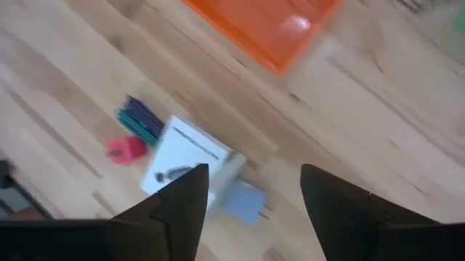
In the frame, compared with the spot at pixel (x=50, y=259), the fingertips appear higher.
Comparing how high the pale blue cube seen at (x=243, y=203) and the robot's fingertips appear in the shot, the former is lower.
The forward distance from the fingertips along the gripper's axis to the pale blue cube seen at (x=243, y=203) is 14.1cm.
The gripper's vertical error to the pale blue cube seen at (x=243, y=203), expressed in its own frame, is 12.6cm down.
